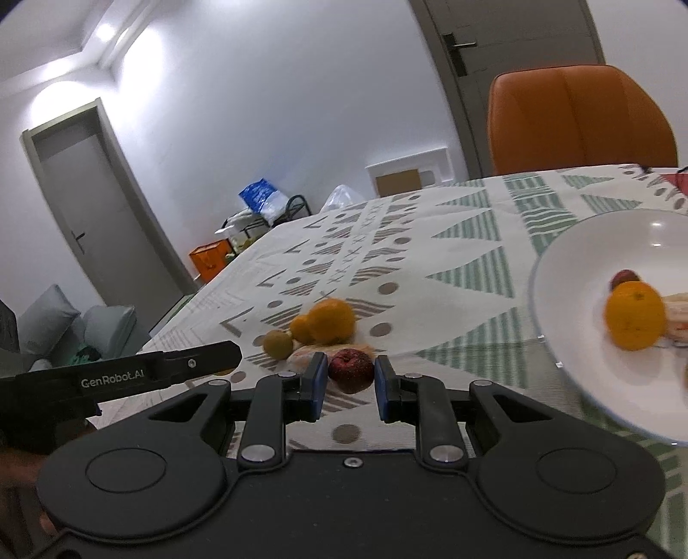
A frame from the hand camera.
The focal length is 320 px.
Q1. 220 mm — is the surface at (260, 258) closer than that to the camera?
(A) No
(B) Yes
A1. (A)

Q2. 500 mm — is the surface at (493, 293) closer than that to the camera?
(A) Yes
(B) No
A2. (A)

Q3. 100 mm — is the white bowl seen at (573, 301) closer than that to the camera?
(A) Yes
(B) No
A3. (B)

